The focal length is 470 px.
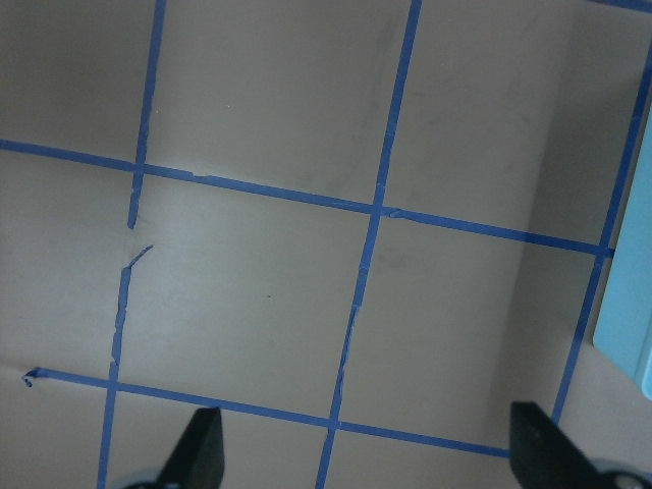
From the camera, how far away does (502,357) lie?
1.681 ft

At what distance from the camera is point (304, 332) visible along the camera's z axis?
0.512 meters

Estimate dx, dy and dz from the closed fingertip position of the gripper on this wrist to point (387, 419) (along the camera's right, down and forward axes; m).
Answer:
(0.054, 0.136, 0.365)

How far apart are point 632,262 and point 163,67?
491 millimetres

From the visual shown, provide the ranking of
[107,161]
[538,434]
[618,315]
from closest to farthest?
[538,434] < [618,315] < [107,161]

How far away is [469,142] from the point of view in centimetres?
47.9

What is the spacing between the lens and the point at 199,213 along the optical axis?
49.4 cm

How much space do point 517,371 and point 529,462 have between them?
0.419 m

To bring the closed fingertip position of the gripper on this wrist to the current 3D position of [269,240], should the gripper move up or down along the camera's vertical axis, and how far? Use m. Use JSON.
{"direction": "up", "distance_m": 0.062}

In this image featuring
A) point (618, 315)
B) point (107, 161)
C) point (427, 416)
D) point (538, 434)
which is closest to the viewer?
point (538, 434)

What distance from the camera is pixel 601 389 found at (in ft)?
1.692

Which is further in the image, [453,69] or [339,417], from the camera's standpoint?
[339,417]

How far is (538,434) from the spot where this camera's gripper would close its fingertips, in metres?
0.057

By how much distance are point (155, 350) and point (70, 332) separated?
9.4 centimetres

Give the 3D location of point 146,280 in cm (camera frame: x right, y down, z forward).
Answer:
(-19.4, 3.8, 50.6)

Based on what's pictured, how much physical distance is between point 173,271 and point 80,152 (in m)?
0.154

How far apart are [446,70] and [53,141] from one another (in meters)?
0.405

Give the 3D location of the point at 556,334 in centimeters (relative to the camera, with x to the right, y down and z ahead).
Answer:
(24.5, 9.6, 50.7)

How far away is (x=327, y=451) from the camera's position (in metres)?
0.532

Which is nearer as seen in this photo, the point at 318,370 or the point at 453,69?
the point at 453,69

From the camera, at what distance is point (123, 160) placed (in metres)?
0.487

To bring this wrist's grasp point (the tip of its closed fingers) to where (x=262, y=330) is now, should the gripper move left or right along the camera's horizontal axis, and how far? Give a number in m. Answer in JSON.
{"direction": "left", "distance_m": 0.083}

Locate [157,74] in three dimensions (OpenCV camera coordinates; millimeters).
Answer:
(-171, -170, 474)

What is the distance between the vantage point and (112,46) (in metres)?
0.470

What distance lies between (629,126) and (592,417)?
313mm

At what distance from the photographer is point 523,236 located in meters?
0.492

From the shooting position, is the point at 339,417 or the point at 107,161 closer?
the point at 107,161
